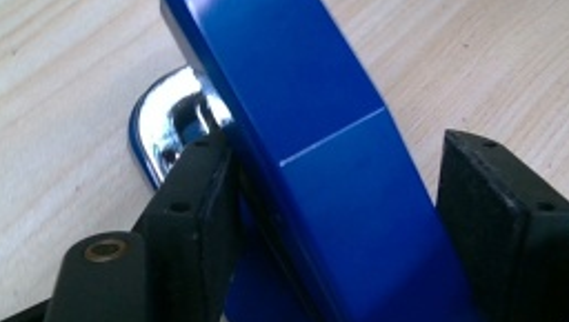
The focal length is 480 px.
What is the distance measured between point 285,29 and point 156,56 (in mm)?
74

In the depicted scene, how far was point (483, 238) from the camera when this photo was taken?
0.079m

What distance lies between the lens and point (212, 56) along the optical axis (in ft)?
0.252

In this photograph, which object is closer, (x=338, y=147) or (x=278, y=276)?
(x=338, y=147)

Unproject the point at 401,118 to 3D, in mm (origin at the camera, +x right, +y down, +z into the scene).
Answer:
(35, -13, 143)

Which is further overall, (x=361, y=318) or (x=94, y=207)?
(x=94, y=207)

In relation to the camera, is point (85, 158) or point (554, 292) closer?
point (554, 292)

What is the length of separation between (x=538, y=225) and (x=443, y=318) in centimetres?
2.2

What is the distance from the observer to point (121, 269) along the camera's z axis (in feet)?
0.215

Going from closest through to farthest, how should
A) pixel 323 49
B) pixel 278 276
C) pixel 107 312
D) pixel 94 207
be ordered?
pixel 107 312 < pixel 323 49 < pixel 278 276 < pixel 94 207

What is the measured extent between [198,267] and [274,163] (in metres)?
0.019

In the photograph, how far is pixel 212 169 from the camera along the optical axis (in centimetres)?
8.4

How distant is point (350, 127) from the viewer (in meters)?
0.077

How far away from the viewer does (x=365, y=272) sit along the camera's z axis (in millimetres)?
75

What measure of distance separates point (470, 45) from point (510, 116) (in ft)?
0.087

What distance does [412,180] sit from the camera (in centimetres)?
7.8

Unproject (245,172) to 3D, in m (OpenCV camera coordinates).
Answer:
(-0.007, 0.002, 0.088)

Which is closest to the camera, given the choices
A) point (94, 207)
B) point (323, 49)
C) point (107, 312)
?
point (107, 312)

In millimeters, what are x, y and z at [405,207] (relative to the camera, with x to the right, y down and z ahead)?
(20, 8, 77)

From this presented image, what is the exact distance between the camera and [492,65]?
0.498 feet

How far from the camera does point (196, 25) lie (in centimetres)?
7.7

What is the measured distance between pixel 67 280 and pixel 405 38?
0.123 metres

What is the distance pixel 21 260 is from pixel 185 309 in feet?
0.232
